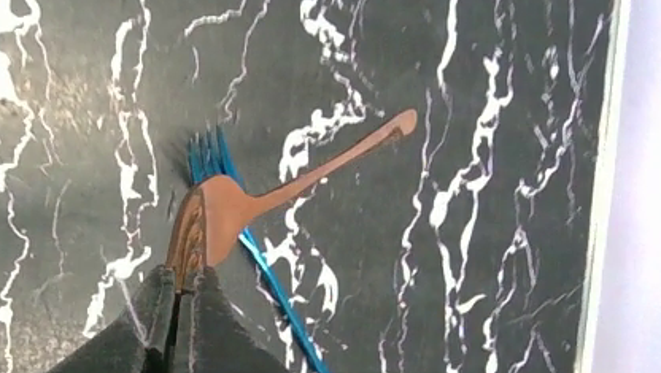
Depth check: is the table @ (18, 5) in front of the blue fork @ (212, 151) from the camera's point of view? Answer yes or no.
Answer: Yes.
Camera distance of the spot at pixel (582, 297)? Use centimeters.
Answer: 50.4cm.
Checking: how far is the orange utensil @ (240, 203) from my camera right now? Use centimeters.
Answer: 34.0cm.
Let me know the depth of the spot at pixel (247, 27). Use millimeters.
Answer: 340mm.
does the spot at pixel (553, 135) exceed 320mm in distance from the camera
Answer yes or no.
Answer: Yes.
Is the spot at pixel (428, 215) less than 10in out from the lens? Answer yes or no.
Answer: No.
